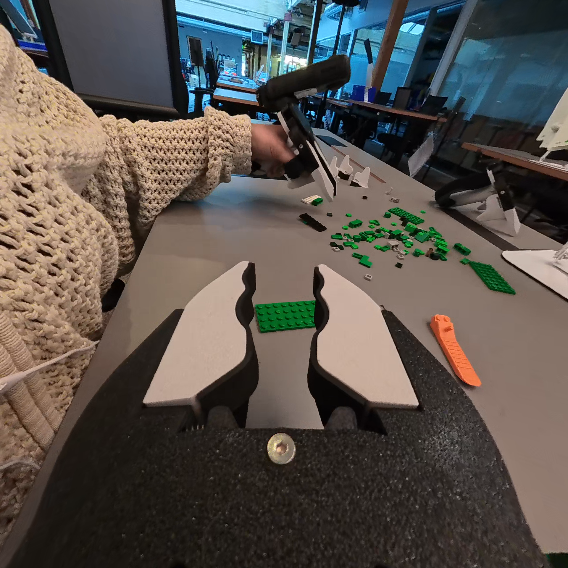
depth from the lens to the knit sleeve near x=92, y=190 Maybe 11.1in.
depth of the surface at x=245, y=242 Maybe 12.5in.
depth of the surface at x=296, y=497 Maybe 1.7in.
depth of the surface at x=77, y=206 Maybe 6.7in.
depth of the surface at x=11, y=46 Maybe 7.0in.
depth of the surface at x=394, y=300 Maybe 10.7in.
